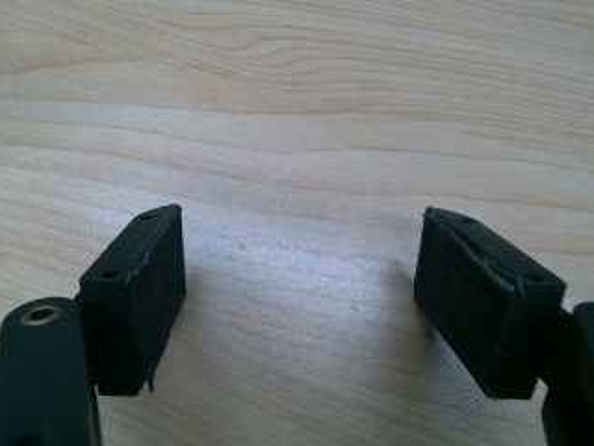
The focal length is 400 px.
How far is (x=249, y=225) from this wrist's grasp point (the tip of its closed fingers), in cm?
1.5

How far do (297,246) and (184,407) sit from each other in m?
0.05

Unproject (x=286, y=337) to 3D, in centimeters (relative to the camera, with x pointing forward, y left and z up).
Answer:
(10.0, 0.3, -2.8)

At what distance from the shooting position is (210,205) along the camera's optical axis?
0.12 m

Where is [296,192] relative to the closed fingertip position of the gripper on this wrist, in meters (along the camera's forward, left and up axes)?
(0.008, 0.001, 0.016)

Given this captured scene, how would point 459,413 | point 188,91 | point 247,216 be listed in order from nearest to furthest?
point 459,413, point 247,216, point 188,91

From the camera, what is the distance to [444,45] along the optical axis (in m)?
0.16

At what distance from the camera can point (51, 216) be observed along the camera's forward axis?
4.38 inches

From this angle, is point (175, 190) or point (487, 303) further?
point (175, 190)

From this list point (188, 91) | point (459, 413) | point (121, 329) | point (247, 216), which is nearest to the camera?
point (121, 329)

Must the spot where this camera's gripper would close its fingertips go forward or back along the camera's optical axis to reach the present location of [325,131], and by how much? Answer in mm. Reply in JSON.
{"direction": "forward", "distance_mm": 20}

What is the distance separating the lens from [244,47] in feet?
0.49

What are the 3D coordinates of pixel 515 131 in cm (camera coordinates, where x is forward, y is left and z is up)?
(13.9, -7.2, 3.1)

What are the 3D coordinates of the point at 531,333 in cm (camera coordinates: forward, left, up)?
(6.8, -3.8, -1.8)

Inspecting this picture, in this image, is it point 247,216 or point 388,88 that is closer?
point 247,216

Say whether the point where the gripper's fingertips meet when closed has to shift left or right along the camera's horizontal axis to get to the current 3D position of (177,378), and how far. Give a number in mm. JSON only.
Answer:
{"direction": "left", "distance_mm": 29}

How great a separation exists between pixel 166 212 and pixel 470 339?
0.07m

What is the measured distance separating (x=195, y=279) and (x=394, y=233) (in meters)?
0.06

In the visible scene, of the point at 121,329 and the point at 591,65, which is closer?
the point at 121,329

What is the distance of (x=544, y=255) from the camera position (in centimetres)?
11.6

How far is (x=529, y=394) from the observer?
0.234 ft

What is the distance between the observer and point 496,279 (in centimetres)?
6.9

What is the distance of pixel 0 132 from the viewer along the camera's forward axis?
0.12m

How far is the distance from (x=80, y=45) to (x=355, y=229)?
0.12 m

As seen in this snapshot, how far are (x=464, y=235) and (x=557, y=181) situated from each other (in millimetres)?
71

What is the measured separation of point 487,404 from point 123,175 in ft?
0.38

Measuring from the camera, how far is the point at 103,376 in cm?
6.4
